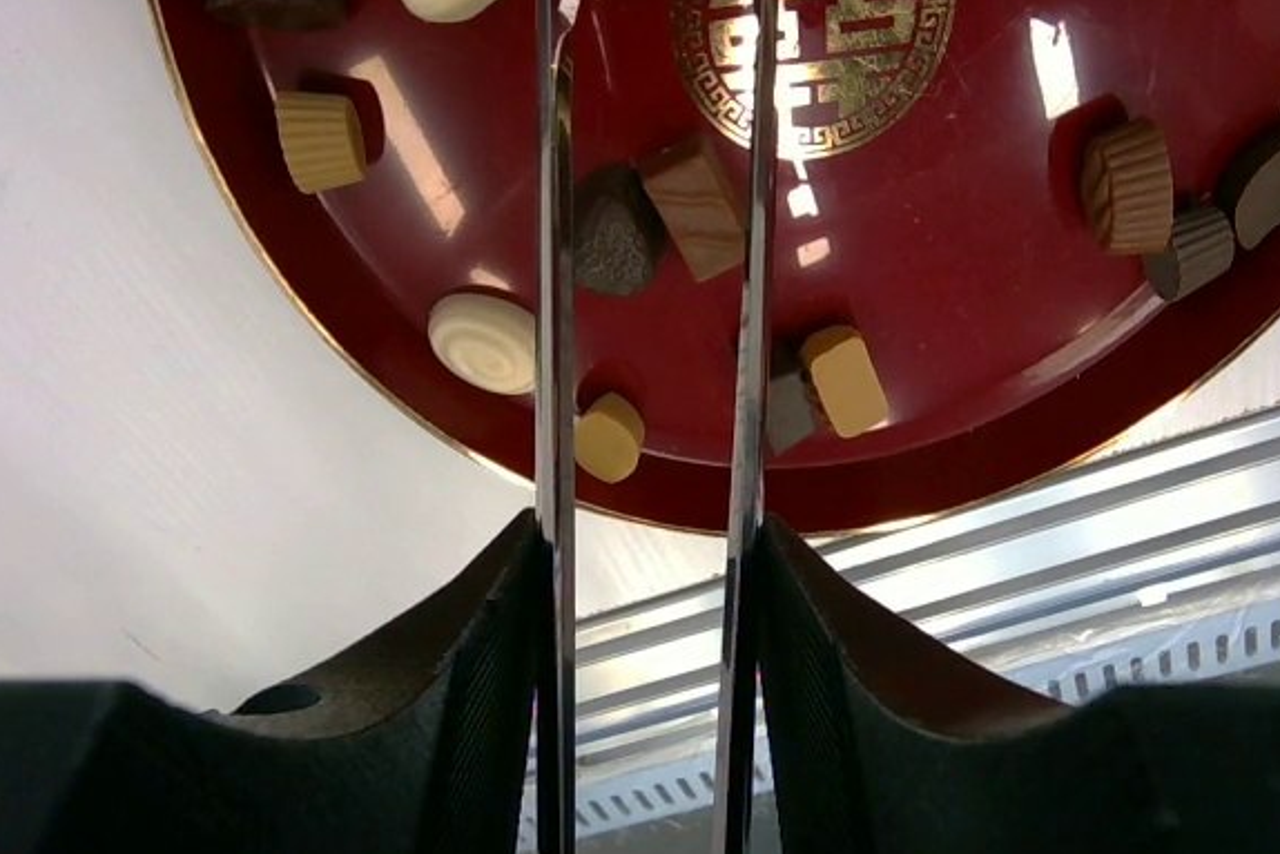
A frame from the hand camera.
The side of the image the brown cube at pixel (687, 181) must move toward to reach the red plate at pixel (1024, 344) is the right.
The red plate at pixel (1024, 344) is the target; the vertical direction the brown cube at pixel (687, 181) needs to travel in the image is down.
